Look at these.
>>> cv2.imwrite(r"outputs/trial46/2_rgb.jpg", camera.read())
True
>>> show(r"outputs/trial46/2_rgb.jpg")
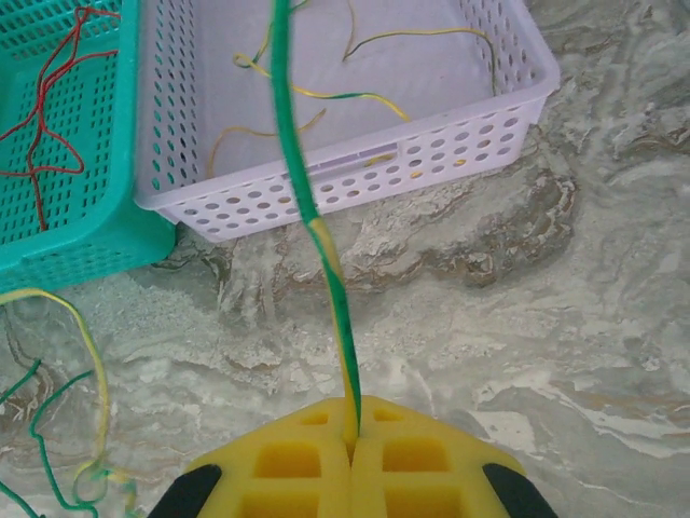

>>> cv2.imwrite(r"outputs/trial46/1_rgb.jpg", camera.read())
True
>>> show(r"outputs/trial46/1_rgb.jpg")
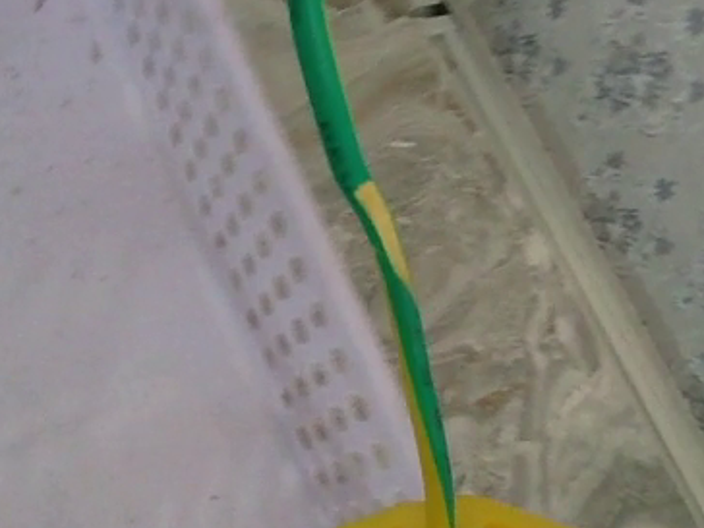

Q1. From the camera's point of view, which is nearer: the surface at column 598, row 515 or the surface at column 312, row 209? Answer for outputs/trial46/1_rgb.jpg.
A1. The surface at column 312, row 209.

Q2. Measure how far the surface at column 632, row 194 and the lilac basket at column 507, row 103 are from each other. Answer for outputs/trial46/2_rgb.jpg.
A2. Approx. 0.120 m.

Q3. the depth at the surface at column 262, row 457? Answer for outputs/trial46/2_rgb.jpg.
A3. Approx. 0.069 m.

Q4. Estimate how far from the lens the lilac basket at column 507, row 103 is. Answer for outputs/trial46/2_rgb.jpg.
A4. Approx. 0.224 m.

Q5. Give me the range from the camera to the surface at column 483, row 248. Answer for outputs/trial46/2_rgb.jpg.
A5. Approx. 0.280 m.

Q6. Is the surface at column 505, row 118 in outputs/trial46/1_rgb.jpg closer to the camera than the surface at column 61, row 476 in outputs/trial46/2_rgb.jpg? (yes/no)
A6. No.

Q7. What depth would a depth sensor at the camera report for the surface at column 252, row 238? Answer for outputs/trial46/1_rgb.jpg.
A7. Approx. 0.247 m.

